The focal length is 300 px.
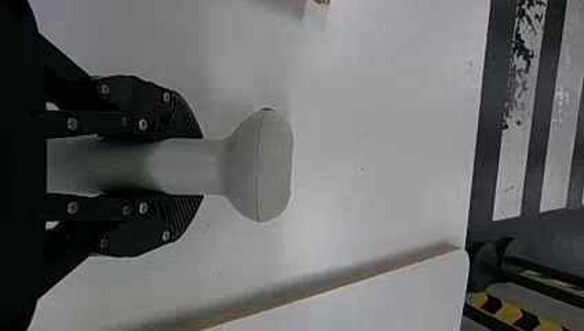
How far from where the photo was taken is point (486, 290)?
76.55 inches

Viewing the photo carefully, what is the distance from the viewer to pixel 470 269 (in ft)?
6.163

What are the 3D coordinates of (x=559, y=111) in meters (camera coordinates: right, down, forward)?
(2.110, -0.426, 2.378)

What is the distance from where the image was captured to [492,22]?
1.753 meters

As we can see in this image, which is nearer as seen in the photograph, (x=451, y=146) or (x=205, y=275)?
(x=205, y=275)

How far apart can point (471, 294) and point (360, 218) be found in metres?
2.104

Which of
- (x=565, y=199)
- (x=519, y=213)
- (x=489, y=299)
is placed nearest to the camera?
(x=489, y=299)

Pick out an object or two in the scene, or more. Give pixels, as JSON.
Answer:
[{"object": "scanner", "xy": [265, 166]}]

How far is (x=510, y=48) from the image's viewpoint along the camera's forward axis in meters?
1.887

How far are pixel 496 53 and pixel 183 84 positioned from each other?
7.053 ft

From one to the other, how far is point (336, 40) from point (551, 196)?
9.990ft

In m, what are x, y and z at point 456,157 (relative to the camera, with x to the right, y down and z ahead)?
(0.215, -0.008, 0.400)

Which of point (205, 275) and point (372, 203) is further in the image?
point (372, 203)

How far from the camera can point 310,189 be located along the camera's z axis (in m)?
0.280

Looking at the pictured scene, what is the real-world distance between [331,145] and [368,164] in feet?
0.177

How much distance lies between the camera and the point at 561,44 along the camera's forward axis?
2266mm

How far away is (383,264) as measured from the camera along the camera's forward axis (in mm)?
343

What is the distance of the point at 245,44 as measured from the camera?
235 millimetres
